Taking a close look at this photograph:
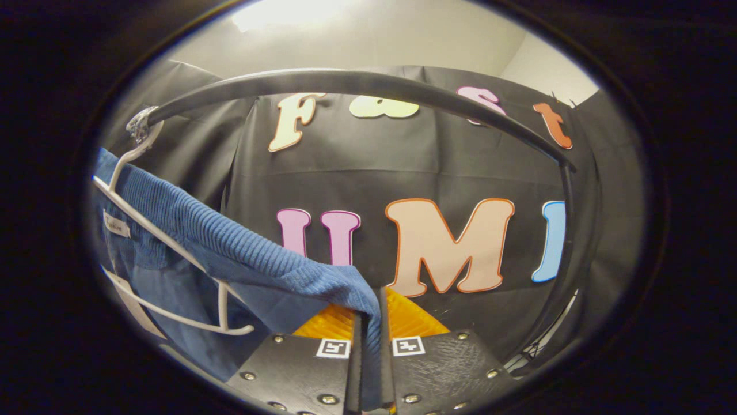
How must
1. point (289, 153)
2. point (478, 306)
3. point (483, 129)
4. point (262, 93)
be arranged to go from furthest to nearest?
point (289, 153) > point (483, 129) > point (478, 306) > point (262, 93)

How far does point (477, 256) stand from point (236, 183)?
89.4 centimetres

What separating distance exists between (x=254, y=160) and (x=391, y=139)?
21.87 inches

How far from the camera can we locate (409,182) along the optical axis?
0.464 metres

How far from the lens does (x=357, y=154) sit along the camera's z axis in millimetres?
514

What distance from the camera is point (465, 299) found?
39.0 centimetres

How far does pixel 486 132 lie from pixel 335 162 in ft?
1.641

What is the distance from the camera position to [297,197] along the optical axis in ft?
1.776

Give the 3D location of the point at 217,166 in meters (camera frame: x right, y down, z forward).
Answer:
(-0.623, -0.210, 0.534)

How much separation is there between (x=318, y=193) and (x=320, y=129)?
0.892 ft

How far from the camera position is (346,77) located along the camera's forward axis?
74 millimetres

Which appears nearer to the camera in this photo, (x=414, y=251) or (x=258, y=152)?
(x=414, y=251)

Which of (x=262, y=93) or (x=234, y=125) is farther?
(x=234, y=125)

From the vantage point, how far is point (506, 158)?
1.390 ft

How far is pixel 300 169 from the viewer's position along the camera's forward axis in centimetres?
55.3

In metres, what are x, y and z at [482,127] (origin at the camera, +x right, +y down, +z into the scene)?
(0.371, -0.317, 0.457)

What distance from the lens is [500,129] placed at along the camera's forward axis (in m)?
0.101

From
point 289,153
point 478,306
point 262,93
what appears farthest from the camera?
point 289,153

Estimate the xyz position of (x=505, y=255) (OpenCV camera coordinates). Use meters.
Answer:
(0.365, 0.133, 0.383)

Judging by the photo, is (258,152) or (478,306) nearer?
(478,306)

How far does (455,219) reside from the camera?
42.3cm

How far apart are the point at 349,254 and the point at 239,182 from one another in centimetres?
56.5

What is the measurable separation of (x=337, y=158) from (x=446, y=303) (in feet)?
1.842
